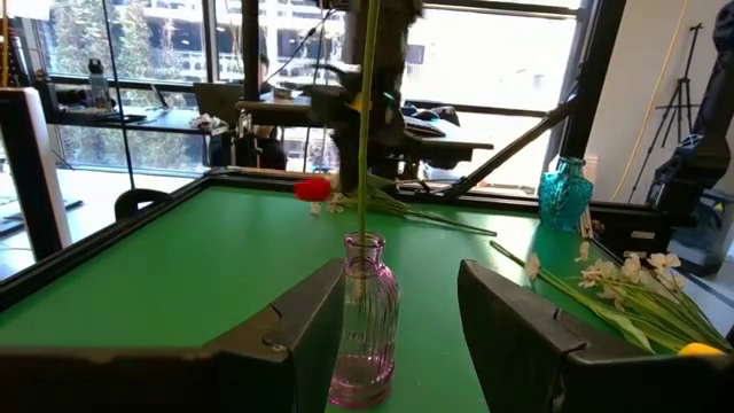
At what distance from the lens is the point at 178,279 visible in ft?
1.41

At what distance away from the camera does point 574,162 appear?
0.67 m

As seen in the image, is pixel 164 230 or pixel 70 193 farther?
pixel 70 193

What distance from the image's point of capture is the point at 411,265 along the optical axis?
1.684ft

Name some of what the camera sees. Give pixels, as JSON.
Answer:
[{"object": "green stem", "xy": [366, 126]}]

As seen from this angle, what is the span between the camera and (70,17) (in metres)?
2.67

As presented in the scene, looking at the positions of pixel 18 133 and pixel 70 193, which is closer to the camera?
pixel 18 133

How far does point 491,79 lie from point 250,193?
2715mm

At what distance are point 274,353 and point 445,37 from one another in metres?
3.18

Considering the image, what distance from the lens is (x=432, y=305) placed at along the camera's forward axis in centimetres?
42.6

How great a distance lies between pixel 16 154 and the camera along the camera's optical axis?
1.59 metres

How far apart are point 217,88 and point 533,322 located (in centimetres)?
214.2

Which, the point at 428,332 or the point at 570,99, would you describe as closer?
the point at 428,332

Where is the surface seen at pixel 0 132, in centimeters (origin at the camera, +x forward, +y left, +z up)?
(155.6, 156.3, 32.9)

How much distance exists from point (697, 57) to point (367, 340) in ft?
13.45

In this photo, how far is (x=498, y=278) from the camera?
3.57 inches

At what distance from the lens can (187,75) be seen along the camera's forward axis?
3.01 m

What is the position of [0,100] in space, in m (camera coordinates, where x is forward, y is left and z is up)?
(1.514, 1.520, 0.452)
